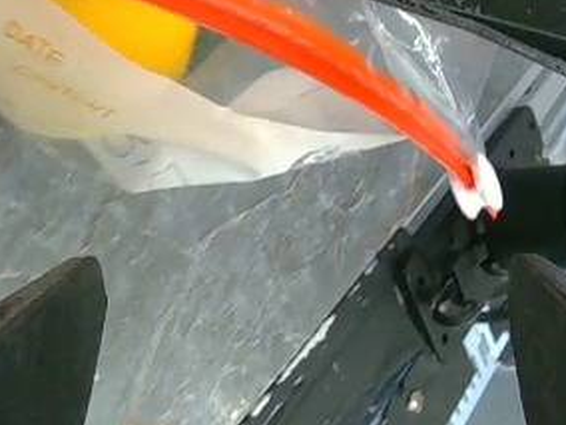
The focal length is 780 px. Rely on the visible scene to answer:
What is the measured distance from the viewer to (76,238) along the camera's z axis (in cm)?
27.9

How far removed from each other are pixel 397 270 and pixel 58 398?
12.21 inches

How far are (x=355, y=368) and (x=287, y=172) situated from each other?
0.346 feet

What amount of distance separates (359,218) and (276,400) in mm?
104

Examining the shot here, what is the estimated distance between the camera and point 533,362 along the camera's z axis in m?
0.13

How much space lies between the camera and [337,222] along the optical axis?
388 millimetres

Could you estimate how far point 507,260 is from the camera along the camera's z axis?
0.45 meters

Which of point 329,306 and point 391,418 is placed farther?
point 391,418

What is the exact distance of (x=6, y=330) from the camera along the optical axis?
10.7 cm

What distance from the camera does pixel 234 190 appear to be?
337 mm

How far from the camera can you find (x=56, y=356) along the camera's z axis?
12.2 cm

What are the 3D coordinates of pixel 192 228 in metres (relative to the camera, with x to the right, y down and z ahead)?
(-0.036, 0.006, 0.318)

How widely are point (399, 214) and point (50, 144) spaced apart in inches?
8.46

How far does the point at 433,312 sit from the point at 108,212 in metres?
0.21

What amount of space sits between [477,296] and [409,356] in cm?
6.2

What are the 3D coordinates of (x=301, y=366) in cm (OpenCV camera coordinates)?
(0.9, 7.0, 36.3)

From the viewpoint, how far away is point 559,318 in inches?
4.52

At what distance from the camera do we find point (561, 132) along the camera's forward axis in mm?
591

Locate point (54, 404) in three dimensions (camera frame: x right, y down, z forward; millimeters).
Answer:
(-35, 29, 121)
